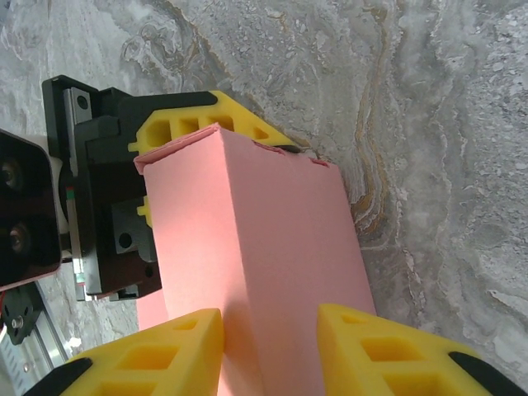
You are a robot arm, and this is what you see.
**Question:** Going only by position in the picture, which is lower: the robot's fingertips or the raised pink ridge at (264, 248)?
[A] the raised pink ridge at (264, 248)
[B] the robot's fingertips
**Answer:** [B]

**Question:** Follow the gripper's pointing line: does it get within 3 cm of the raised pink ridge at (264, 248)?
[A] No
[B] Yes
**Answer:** [B]

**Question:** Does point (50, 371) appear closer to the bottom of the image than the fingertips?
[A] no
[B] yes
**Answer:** [B]

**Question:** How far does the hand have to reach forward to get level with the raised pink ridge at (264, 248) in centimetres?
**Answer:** 1.5 cm.

